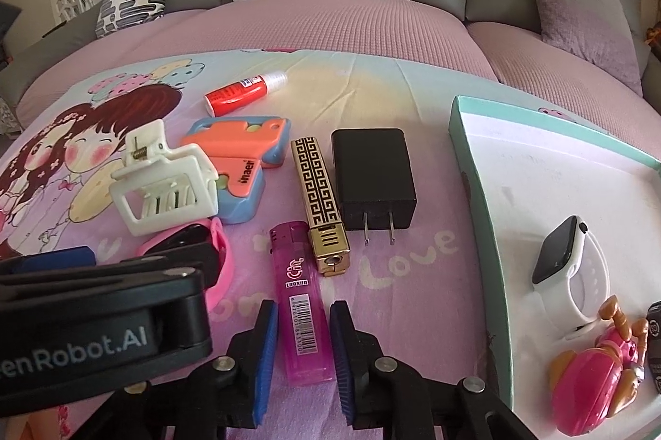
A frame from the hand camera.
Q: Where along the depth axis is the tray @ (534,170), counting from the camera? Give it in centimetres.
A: It's 15.7 cm away.
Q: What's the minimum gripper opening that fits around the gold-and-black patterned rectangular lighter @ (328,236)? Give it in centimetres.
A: About 1.5 cm.
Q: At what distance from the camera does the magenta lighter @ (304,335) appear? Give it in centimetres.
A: Approximately 11.2 cm.
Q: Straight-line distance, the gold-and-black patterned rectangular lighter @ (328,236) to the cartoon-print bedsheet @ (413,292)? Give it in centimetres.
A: About 4.8 cm, straight-line.
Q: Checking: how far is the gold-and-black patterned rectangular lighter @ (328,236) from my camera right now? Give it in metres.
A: I'd estimate 0.131 m.
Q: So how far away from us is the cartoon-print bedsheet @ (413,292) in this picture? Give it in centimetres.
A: I'd estimate 12.7 cm.
